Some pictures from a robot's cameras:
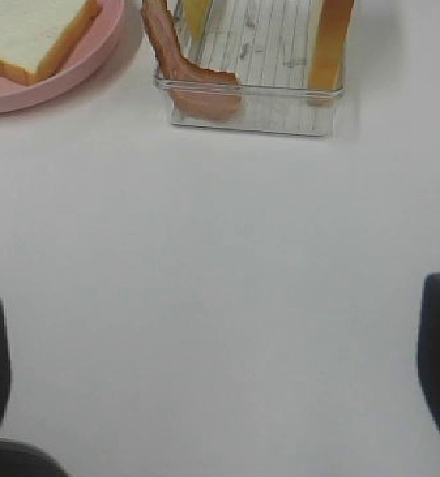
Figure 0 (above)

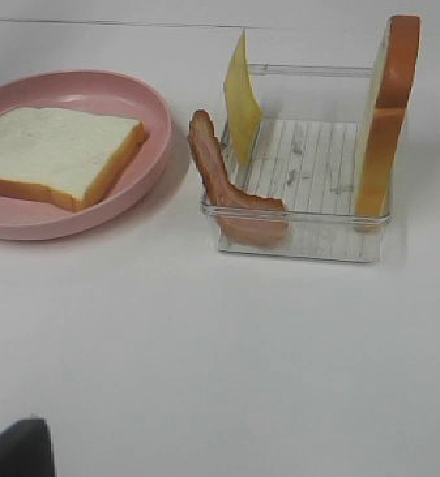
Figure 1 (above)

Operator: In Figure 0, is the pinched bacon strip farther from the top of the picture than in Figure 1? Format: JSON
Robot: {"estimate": "no"}
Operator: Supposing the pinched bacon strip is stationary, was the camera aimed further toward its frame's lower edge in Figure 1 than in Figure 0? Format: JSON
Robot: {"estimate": "no"}
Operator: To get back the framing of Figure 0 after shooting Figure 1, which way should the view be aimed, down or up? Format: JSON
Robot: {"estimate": "down"}
